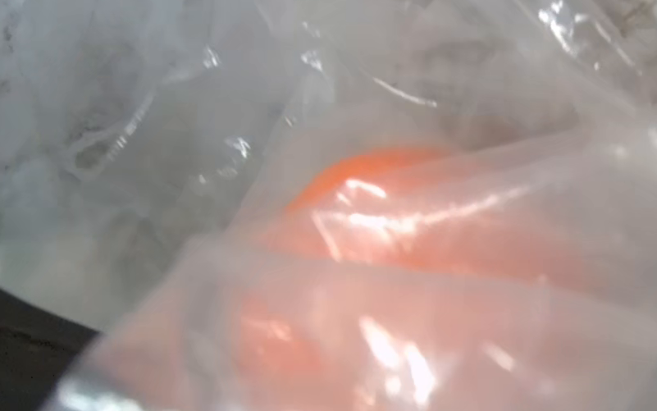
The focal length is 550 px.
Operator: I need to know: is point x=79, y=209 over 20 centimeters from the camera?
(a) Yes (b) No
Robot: a
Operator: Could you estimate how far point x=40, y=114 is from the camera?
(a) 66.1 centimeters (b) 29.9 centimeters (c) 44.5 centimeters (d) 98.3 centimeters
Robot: b
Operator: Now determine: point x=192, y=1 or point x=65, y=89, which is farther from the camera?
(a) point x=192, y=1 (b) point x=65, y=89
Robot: b
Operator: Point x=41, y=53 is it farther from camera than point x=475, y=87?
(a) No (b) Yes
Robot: b
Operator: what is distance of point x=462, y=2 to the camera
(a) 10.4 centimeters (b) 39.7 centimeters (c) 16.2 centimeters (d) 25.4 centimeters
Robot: c
